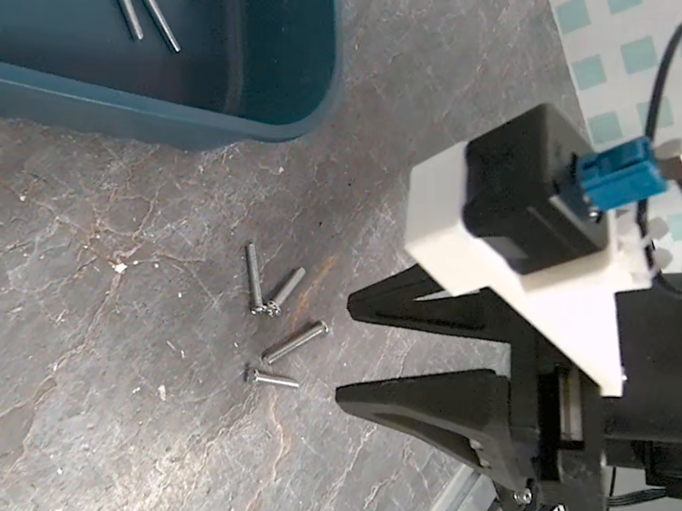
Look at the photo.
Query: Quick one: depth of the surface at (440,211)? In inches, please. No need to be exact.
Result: about 7 in
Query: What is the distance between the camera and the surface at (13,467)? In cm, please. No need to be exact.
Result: about 21 cm
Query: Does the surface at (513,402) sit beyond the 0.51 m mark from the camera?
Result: nope
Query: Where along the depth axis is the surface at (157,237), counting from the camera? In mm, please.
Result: about 263 mm
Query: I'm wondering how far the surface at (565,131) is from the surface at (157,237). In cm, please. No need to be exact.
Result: about 17 cm
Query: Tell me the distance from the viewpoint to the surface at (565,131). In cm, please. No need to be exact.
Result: about 17 cm
